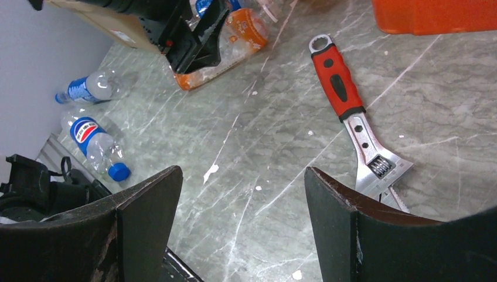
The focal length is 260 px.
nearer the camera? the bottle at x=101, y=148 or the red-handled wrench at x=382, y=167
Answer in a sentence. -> The bottle at x=101, y=148 and the red-handled wrench at x=382, y=167 differ in depth, and the closer of them is the red-handled wrench.
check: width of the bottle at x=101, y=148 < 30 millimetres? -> No
